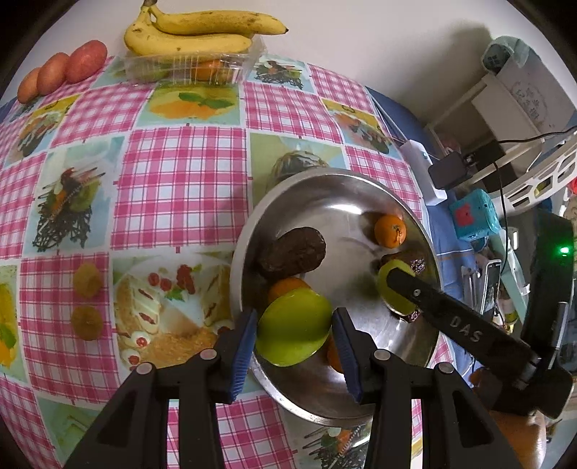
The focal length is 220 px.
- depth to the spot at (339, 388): 171 mm
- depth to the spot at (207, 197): 177 mm
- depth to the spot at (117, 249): 136 mm
